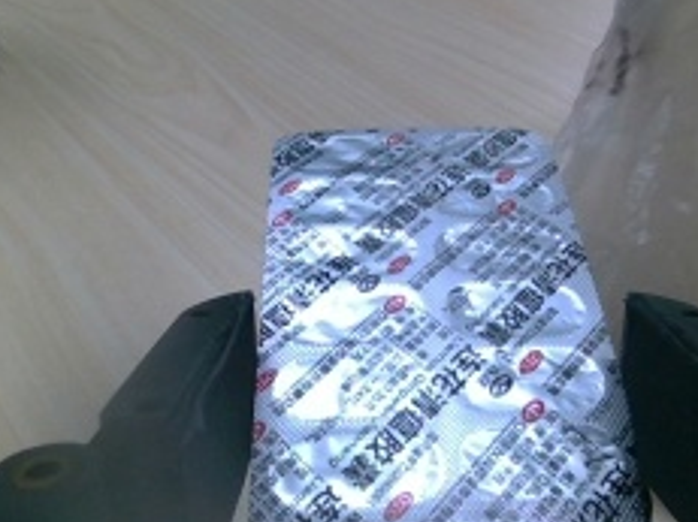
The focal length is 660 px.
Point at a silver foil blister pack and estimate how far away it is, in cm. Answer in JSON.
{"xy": [442, 442], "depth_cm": 8.3}
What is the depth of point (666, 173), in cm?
15.1
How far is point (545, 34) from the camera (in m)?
0.35
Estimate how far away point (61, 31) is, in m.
0.39
